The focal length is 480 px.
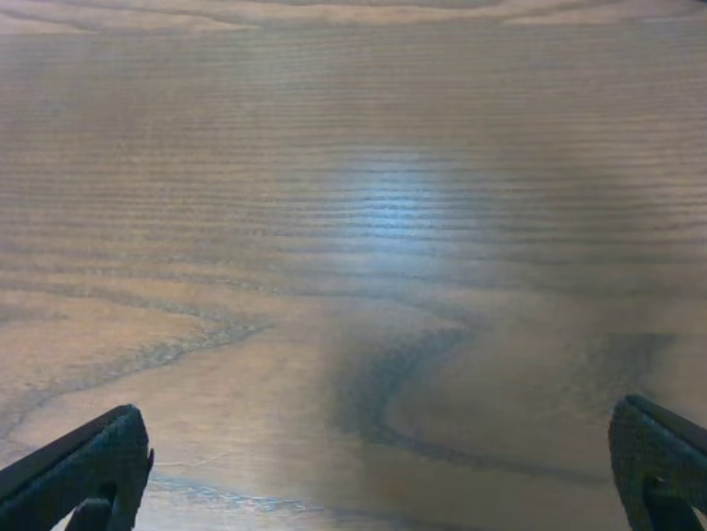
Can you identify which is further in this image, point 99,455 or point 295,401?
point 295,401

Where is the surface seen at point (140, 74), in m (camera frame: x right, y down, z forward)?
(-0.118, -0.106, 0.267)

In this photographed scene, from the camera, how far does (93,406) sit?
0.186 meters

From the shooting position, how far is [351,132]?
23.6 centimetres

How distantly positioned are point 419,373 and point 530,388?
0.042 metres

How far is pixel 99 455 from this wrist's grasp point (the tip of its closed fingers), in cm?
4.8

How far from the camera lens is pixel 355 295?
0.198 meters

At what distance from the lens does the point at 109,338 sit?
19.8 centimetres

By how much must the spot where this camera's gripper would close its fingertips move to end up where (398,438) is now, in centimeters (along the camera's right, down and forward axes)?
(1.4, 2.8, 7.7)

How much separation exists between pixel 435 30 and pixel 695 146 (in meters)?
0.145

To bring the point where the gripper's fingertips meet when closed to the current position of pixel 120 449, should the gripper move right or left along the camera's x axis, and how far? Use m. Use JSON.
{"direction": "left", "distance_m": 0.045}

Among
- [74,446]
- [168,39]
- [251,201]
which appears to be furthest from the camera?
[168,39]

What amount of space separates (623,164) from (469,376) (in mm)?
125

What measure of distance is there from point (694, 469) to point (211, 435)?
0.153m

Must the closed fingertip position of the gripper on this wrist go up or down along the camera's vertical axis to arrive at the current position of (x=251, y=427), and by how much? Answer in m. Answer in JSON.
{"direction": "down", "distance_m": 0.025}

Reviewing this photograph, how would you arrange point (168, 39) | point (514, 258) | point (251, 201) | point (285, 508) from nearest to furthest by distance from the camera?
1. point (285, 508)
2. point (514, 258)
3. point (251, 201)
4. point (168, 39)

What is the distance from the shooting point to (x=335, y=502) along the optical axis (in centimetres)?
16.4

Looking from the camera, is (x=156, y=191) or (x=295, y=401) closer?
(x=295, y=401)

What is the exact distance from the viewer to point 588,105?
23.2cm

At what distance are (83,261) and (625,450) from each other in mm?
217

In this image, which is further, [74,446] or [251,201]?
[251,201]

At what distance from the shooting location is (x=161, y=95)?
258mm

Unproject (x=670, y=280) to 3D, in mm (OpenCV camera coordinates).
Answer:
(129, 6, 189)

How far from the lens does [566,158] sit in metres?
0.219

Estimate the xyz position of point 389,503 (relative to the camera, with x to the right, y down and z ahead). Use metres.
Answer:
(0.013, 0.081, 0.163)

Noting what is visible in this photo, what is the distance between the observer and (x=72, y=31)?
0.944 ft

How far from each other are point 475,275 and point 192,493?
135 millimetres
